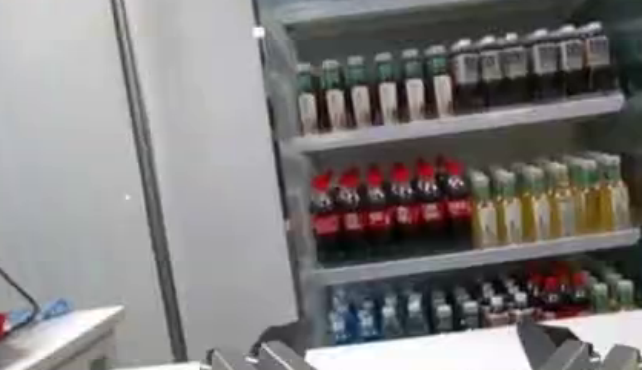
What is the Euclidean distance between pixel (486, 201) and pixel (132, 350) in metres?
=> Around 1.56 m.
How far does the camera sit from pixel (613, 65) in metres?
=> Roughly 1.30 m.
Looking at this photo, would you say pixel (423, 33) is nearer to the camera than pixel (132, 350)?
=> Yes.
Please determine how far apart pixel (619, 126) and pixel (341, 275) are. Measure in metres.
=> Roughly 0.87 m.
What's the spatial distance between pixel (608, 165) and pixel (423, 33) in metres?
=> Just about 0.68 m.
